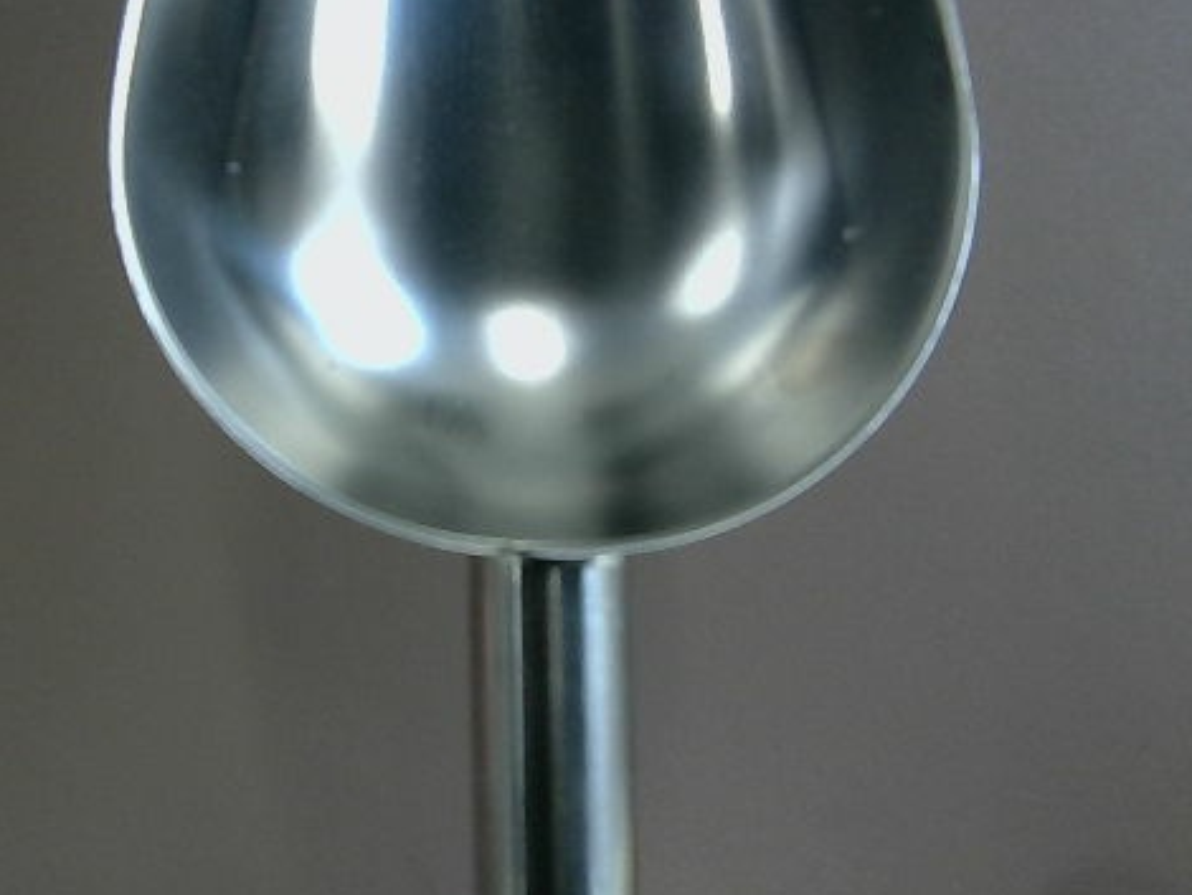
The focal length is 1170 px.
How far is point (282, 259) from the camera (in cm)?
13.8
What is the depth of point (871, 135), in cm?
14.5
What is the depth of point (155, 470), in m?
0.253
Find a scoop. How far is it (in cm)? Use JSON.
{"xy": [546, 130], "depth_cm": 14.6}
